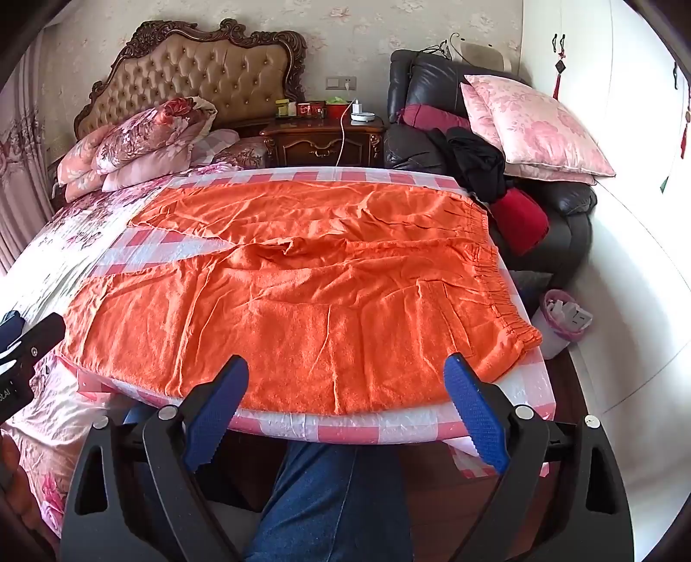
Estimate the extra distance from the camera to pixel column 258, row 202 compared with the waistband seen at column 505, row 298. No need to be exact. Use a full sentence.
Seen from the camera, pixel column 258, row 202 lies further off than the waistband seen at column 505, row 298 by about 18 centimetres.
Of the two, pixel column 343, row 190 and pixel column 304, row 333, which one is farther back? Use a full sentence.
Comparing how far pixel column 343, row 190 and pixel column 304, row 333 are from the camera, the farther is pixel column 343, row 190.
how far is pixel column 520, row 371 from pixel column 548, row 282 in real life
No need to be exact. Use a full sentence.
Measured point to point, pixel column 548, row 282 and pixel column 520, row 371 are 85 centimetres apart.
